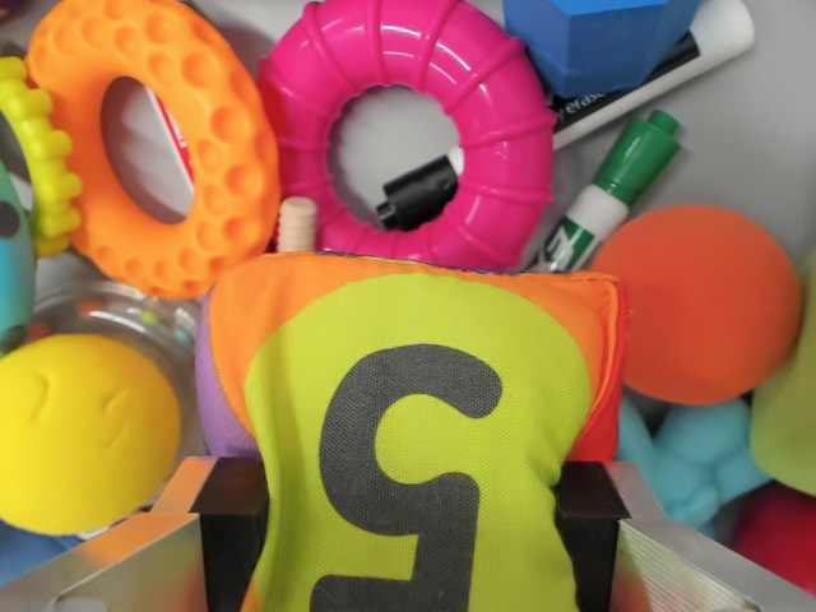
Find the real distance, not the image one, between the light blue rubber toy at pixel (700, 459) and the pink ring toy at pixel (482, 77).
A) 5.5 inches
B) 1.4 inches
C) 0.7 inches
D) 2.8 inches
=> A
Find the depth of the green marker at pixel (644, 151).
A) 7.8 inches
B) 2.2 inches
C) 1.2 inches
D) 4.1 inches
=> A
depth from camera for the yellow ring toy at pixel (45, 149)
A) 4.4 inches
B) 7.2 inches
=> B
